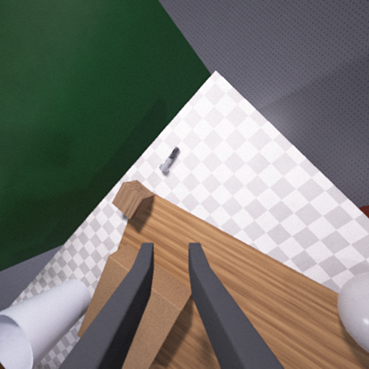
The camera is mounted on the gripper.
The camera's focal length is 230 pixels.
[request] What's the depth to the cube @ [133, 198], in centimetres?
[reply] 24.8 cm
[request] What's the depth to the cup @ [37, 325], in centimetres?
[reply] 24.5 cm
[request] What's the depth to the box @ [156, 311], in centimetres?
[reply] 24.2 cm
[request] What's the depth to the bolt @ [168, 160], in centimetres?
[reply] 25.2 cm
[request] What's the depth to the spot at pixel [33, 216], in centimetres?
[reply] 41.6 cm
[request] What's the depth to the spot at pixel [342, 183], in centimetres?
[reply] 99.8 cm
